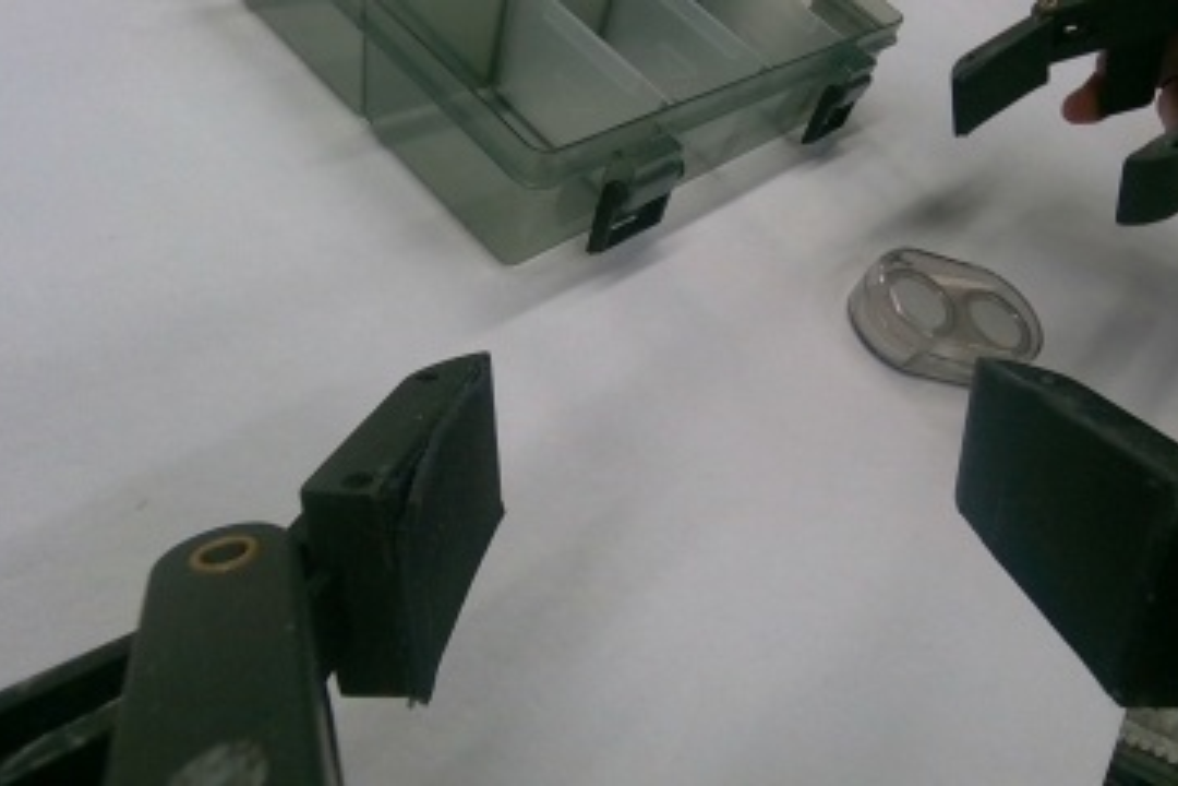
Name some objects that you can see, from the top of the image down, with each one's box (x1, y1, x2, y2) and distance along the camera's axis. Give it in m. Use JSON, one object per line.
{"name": "clear plastic case", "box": [249, 0, 900, 262], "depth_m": 0.223}
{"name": "clear plastic case", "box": [848, 249, 1044, 386], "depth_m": 0.219}

